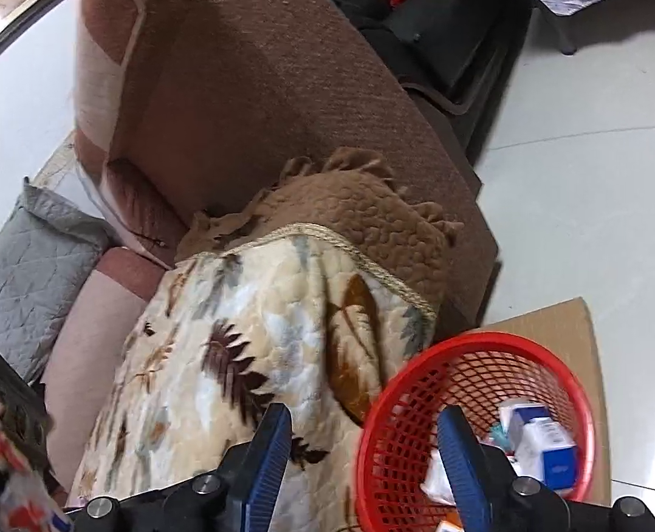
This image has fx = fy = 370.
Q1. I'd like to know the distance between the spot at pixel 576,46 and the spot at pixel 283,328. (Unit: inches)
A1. 59.0

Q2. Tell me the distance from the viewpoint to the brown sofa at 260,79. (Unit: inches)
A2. 16.5

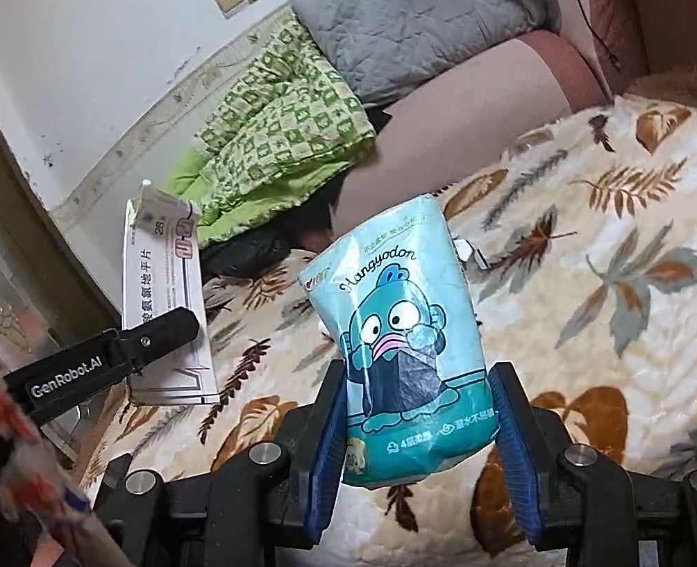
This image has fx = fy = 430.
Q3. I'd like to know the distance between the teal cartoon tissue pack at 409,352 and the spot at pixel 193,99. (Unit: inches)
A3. 50.4

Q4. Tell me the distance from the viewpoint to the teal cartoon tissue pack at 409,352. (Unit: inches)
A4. 4.2

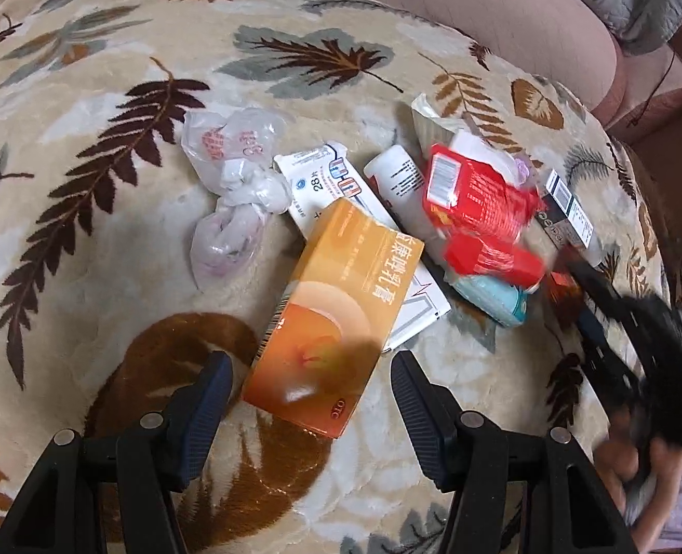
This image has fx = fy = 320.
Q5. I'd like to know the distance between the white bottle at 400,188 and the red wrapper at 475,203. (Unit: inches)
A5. 1.8

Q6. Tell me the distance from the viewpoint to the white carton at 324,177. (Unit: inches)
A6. 6.8

